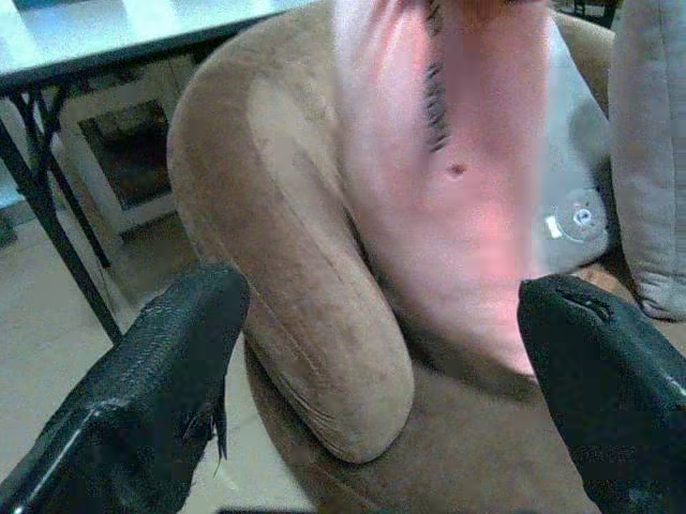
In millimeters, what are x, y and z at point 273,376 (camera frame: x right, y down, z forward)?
(-71, 113, 411)

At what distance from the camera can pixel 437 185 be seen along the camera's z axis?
357 millimetres

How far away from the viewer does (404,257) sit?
0.412 metres

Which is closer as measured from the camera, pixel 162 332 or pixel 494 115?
pixel 162 332

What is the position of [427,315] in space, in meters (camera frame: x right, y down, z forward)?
(0.078, 0.059, 0.443)

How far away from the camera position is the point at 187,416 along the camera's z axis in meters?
0.070

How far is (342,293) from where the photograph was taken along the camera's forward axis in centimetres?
38.0

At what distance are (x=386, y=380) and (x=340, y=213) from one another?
178 millimetres

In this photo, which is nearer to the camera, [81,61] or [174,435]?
[174,435]

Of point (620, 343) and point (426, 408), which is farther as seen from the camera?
point (426, 408)

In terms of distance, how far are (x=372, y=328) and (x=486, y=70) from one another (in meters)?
0.226

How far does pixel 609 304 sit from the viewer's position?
0.076 metres

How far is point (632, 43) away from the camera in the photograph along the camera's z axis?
1.443ft

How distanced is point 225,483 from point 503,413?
58.5 centimetres

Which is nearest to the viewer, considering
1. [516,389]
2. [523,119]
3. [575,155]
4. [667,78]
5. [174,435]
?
[174,435]

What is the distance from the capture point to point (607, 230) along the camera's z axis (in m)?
0.589

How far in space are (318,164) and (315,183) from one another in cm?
5.5

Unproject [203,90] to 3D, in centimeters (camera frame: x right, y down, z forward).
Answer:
(-16.8, -19.0, 49.8)

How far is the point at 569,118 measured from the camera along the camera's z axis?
590 millimetres

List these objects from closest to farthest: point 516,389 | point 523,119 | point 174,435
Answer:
point 174,435, point 523,119, point 516,389

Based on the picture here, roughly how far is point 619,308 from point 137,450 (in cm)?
7.9

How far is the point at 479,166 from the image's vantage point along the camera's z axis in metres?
0.338

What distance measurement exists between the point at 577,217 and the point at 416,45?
0.379 m
